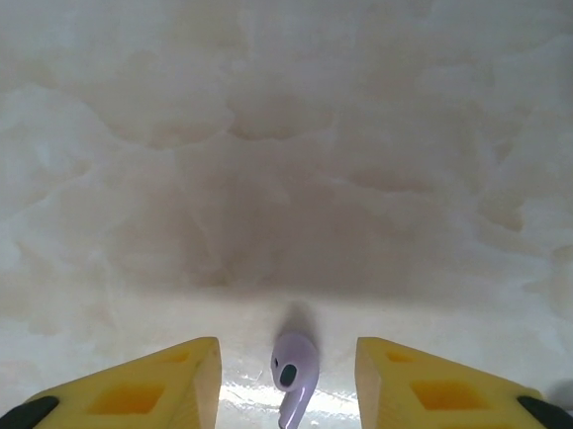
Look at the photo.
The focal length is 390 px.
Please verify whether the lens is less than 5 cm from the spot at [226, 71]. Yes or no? No
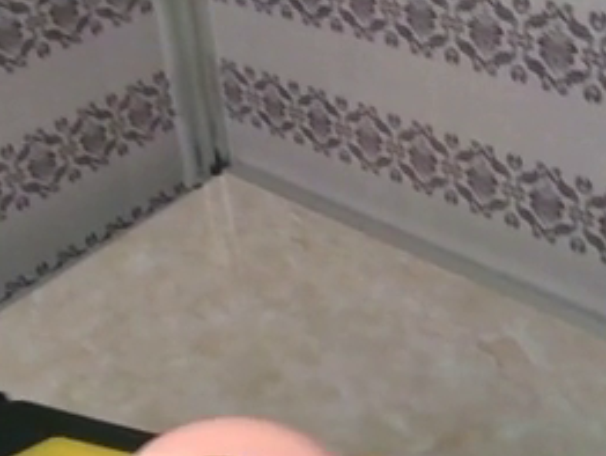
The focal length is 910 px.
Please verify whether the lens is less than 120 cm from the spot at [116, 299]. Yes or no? Yes
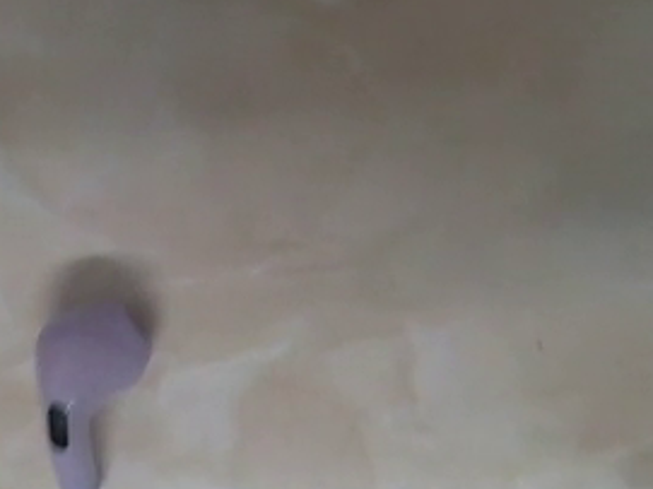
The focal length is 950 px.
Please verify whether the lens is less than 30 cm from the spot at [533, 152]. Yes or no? Yes
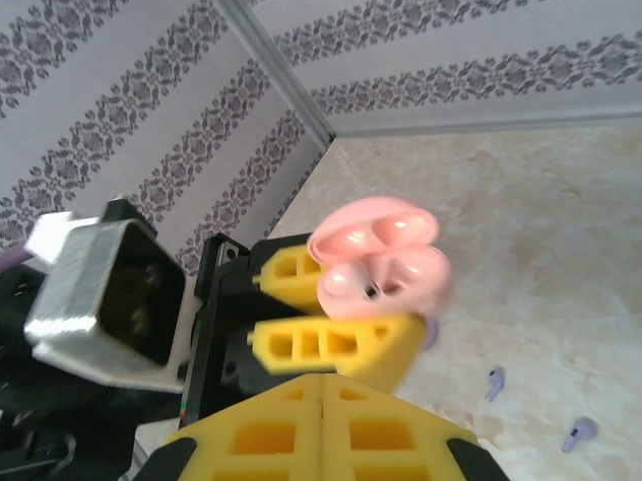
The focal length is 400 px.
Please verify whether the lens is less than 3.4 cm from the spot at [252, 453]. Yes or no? No
